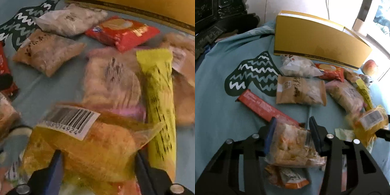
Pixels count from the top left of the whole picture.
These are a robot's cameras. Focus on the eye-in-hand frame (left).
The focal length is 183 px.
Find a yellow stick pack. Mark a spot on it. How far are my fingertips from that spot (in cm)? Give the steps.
Where the fingertips would meet: pixel (102, 159), depth ≈ 12.9 cm
Yellow stick pack: pixel (158, 105), depth ≈ 14.9 cm
Forward = object depth − fingertip depth = 14.9 − 12.9 = 2.0 cm
Right of the fingertips ≈ 4.7 cm
Down from the fingertips ≈ -4.0 cm
Total distance = √(forward² + right² + down²) = √(2.0² + 4.7² + (-4.0)²) = 6.5 cm
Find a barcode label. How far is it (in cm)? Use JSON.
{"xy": [75, 121], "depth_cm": 12.1}
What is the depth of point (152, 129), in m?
0.120
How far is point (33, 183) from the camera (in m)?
0.080
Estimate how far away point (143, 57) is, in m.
0.166
